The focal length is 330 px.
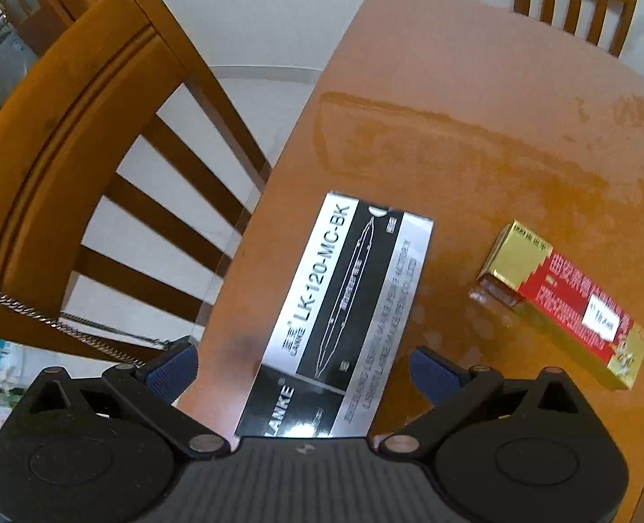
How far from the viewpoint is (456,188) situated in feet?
0.680

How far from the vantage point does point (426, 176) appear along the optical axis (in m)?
0.214

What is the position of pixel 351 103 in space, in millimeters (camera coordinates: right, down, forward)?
(25, -128, 246)

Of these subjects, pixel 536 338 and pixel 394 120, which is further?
pixel 394 120

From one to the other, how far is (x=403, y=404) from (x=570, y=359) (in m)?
0.112

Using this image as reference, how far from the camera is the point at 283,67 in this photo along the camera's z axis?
121.1 centimetres

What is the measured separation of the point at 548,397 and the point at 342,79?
0.900ft

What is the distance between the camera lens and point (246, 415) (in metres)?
0.150

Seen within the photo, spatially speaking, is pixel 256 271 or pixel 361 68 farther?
pixel 361 68

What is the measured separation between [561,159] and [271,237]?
234 mm

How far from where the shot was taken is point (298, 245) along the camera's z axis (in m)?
0.211

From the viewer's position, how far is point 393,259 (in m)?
0.165

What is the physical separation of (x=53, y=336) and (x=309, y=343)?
0.252 meters

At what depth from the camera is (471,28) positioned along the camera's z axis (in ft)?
0.874

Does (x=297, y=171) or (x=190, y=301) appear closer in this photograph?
(x=297, y=171)

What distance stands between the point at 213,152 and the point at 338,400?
1259 millimetres

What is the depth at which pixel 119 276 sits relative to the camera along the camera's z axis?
314mm

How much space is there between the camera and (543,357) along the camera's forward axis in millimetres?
161

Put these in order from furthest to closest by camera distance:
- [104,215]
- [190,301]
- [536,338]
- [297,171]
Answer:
[104,215] > [190,301] > [297,171] > [536,338]

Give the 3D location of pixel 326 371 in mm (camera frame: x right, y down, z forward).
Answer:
(2, 52, 151)

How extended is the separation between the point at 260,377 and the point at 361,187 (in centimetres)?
13.6

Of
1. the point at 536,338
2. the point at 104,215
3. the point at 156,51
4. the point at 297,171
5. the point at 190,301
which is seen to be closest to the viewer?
the point at 536,338

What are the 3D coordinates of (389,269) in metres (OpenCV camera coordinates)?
(0.034, 0.004, 0.164)
